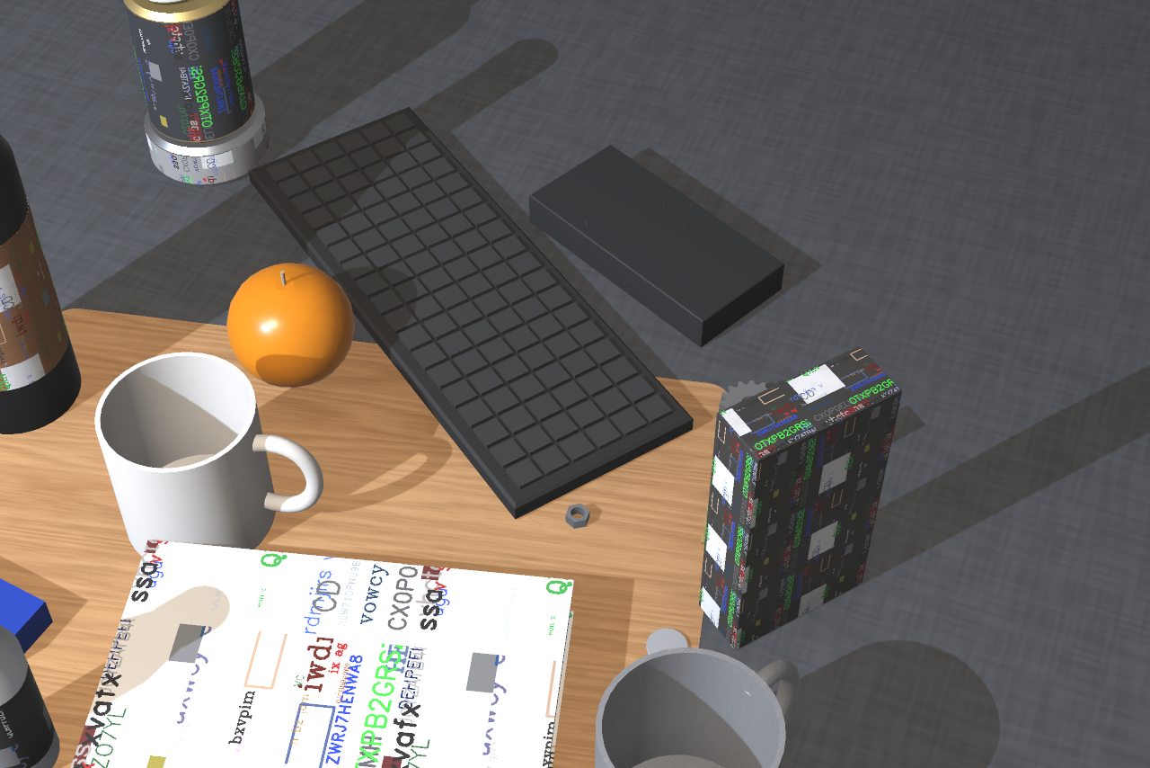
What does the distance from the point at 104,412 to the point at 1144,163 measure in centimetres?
75.0

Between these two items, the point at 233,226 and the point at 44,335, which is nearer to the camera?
the point at 44,335

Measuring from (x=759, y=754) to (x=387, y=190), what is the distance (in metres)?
0.51

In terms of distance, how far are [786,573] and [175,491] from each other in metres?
0.34

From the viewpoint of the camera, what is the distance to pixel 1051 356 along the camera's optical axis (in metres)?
1.16

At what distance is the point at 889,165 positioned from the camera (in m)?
1.28

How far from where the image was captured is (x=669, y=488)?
1.08 m

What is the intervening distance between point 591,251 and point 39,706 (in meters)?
0.47

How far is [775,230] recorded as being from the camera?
1234 millimetres

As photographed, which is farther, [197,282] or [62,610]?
[197,282]

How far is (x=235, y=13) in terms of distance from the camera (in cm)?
119.2

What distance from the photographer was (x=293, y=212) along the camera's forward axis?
1224 millimetres

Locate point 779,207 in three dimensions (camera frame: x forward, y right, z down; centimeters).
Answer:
(125.0, 14.4, -12.4)

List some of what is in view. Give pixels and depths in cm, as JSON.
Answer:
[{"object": "nut", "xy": [577, 511], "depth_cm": 106.7}]

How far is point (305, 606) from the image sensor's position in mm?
986

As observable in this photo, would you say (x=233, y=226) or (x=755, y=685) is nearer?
(x=755, y=685)

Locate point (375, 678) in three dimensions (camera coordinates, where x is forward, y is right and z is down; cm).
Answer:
(95.5, -10.7, 15.8)

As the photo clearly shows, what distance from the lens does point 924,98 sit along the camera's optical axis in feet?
4.36
